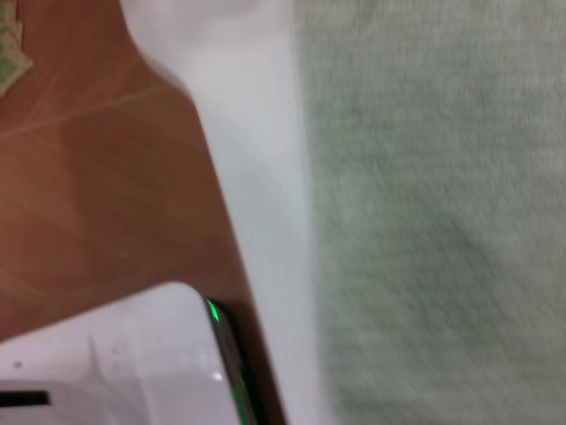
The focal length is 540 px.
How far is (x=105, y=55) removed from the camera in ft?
1.02

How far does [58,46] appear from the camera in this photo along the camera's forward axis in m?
0.31

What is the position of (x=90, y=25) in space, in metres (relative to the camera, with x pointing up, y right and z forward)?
(0.109, -0.112, 0.318)

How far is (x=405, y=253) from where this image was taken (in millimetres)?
265

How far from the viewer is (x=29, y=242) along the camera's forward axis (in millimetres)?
279

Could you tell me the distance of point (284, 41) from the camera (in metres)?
0.30

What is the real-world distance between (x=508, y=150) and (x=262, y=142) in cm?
12.8

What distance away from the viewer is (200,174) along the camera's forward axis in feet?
0.94

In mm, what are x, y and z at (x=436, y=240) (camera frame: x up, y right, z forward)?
(-14, 76, 266)

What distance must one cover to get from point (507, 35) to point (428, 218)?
0.12 metres

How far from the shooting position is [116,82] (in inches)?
12.03

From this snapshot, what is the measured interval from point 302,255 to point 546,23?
0.19 meters

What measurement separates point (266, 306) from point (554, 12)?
0.23 m

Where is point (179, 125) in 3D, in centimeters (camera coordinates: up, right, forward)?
(4.8, -5.7, 29.6)

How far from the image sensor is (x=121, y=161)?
29.1 cm

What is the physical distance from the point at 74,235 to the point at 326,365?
14.3cm

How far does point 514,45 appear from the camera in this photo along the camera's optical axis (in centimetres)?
29.5

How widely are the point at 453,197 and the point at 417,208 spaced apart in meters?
0.02
